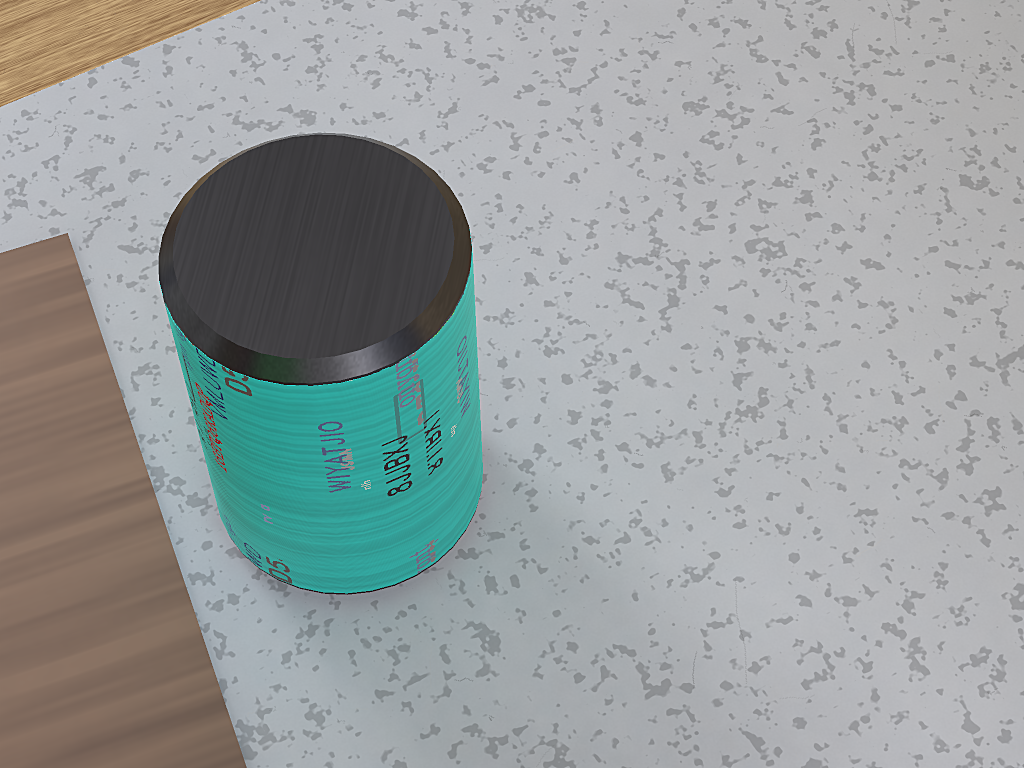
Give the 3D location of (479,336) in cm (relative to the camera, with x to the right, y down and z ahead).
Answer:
(-0.9, -1.4, 60.5)

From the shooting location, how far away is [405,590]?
55.9cm

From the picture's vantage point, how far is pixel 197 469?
1.907 ft

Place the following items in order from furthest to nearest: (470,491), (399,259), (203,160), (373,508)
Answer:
(203,160) → (470,491) → (373,508) → (399,259)

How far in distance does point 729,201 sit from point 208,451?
19.2 centimetres

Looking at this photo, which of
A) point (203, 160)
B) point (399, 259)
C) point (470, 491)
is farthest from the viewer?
point (203, 160)

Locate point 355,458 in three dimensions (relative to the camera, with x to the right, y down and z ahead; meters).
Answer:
(-0.038, 0.018, 0.498)

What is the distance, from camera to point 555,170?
63.9cm

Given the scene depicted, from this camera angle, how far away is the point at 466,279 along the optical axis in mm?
485

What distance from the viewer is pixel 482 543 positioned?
56.7cm

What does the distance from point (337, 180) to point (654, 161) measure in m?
0.169

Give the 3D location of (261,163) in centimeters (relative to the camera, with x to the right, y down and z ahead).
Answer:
(-6.0, -5.3, 50.0)

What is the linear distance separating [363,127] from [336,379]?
0.646 feet

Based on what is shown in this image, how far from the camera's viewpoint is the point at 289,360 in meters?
0.468

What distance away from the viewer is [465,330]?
1.626 feet

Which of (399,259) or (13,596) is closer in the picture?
(399,259)

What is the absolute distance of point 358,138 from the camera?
50.4 centimetres

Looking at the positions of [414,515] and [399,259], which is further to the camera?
[414,515]

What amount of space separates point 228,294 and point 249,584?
11.2 centimetres

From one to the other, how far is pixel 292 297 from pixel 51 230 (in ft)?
0.582

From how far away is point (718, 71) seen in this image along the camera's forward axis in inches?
26.01

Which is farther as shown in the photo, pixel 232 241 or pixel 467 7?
pixel 467 7

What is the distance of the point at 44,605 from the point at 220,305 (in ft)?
0.410
